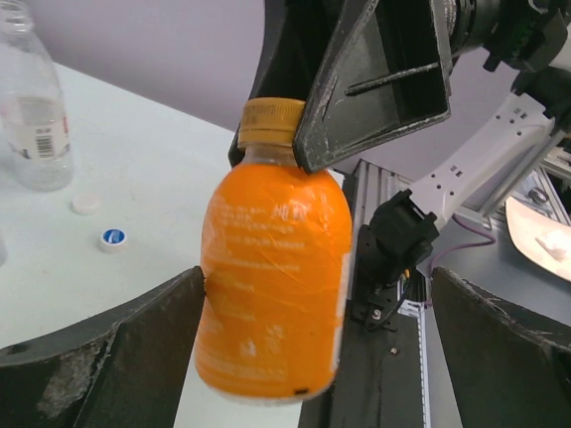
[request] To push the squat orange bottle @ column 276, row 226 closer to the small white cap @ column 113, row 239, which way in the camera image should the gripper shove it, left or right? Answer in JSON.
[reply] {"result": "left"}
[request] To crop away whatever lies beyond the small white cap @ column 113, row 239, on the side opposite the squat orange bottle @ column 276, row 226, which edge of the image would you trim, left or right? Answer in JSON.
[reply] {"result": "left"}
